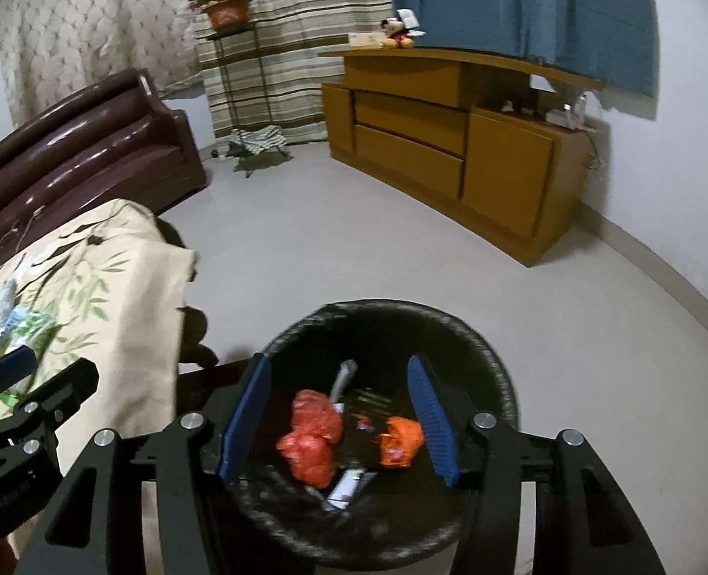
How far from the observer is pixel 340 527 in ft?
0.67

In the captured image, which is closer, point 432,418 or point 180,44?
point 432,418

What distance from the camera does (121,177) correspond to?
129.9 centimetres

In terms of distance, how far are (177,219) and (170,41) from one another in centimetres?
141.6

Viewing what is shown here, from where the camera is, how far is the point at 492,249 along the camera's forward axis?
1.11 meters

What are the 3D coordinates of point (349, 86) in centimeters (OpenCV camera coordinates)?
(-0.9, -94.9, 126.6)

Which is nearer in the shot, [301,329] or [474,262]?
[301,329]

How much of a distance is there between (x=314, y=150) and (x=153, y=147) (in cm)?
110.3

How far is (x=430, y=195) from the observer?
1.29 metres

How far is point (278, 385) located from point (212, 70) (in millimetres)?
2291

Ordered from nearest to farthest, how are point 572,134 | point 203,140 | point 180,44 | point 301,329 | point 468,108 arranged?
point 301,329, point 572,134, point 468,108, point 180,44, point 203,140

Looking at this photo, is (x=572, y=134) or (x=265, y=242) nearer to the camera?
(x=572, y=134)

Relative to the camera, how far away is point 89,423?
0.384 ft

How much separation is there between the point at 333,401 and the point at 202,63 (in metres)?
2.40

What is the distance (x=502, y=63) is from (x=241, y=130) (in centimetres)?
166.2

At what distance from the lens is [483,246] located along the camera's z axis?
1.12 meters

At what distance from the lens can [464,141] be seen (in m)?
0.97

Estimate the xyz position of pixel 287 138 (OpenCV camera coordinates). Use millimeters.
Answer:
(-458, -1037, 1971)

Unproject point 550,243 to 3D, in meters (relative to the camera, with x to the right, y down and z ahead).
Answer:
(0.783, -0.171, 1.059)

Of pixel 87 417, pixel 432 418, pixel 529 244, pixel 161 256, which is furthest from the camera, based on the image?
pixel 529 244

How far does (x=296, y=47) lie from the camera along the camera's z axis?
1.56m

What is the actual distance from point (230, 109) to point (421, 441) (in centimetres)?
218.3

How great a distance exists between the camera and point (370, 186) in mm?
1519
